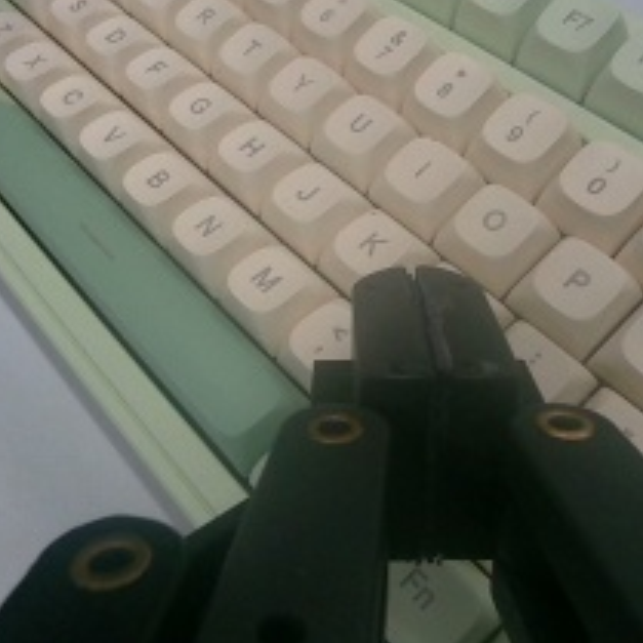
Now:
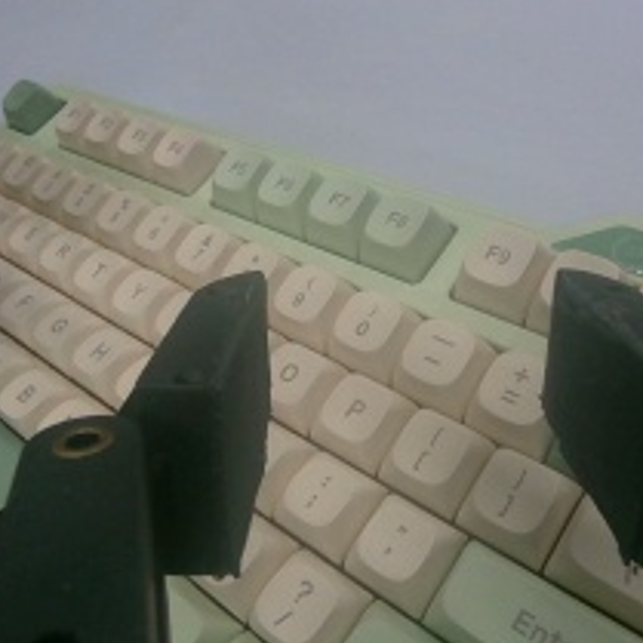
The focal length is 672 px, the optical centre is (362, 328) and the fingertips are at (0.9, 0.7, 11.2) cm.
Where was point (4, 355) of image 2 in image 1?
[129, 127]
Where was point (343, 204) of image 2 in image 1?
[582, 27]
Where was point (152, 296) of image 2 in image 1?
[319, 94]
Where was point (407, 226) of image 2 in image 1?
out of view
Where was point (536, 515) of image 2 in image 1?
out of view
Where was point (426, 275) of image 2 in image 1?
out of view
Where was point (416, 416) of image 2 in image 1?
out of view
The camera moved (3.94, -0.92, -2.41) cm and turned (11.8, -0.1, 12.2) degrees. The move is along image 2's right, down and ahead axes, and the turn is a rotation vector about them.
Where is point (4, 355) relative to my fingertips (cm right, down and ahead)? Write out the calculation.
In image 1: (129, 127)
Lens distortion: small
Corrected for the turn = (129, 127) rotated by (-11.8, 0.1, -12.2) degrees = (116, 321)
Disparity in x = 116 - 4 = 112 px
Pixels from centre = 116 - 362 = -246 px
Depth = (focal length * move right - pixels from centre * move ahead) / disparity = (672 * 3.94 - (-246) * (-2.41)) / 112 = (2647.68 - 592.86) / 112 = 2054.82 / 112 = 18.3 cm
Right of the camera = (x - centre x) * depth / focal length = (4 - 362) * 18.3 / 672 = -9.7 cm
Down from the camera = (y - centre y) * depth / focal length = (355 - 328) * 18.3 / 672 = 0.7 cm
Offset = (right, down, depth) - fingertips = (-9.7, 0.7, 18.3) - (0.9, 0.7, 11.2) = (-10.6, 0.0, 7.1) cm
Between the fingers? no
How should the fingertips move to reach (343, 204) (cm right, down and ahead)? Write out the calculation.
In image 1: (582, 27)
Lens distortion: small
Corrected for the turn = (582, 27) rotated by (-11.8, 0.1, -12.2) degrees = (518, 144)
Disparity in x = 518 - 343 = 175 px
Pixels from centre = 518 - 362 = 156 px
Depth = (focal length * move right - pixels from centre * move ahead) / disparity = (672 * 3.94 - 156 * (-2.41)) / 175 = (2647.68 - (-375.96)) / 175 = 3023.64 / 175 = 17.3 cm
Right of the camera = (x - centre x) * depth / focal length = (343 - 362) * 17.3 / 672 = -0.5 cm
Down from the camera = (y - centre y) * depth / focal length = (204 - 328) * 17.3 / 672 = -3.2 cm
Offset = (right, down, depth) - fingertips = (-0.5, -3.2, 17.3) - (0.9, 0.7, 11.2) = (-1.4, -3.9, 6.1) cm
Between the fingers? no
